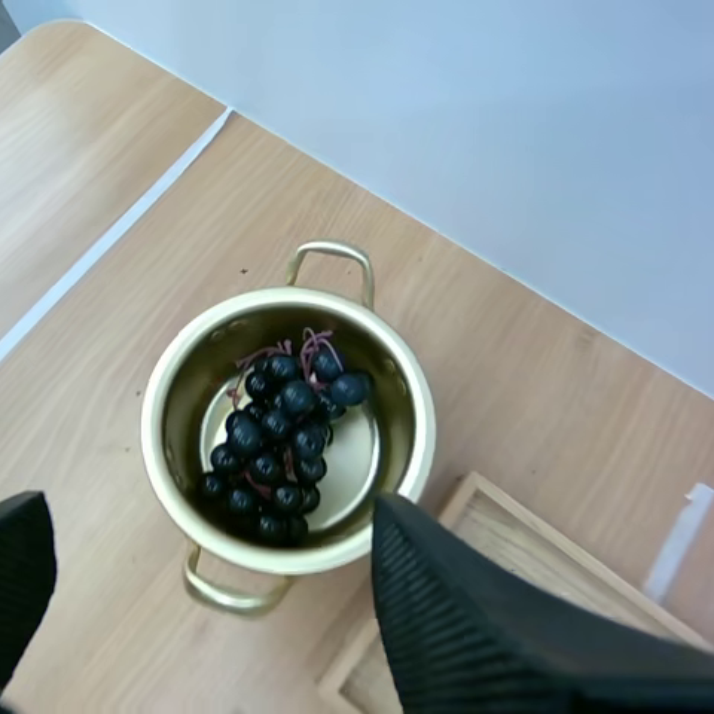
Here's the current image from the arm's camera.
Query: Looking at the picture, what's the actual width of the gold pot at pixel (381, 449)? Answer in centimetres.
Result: I'd say 16.5 centimetres.
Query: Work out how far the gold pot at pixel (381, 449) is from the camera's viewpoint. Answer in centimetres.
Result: The depth is 37.8 centimetres.
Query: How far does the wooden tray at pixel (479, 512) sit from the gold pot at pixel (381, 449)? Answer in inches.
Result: 2.8 inches or so.
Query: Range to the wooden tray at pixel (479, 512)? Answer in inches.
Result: Looks like 14.4 inches.
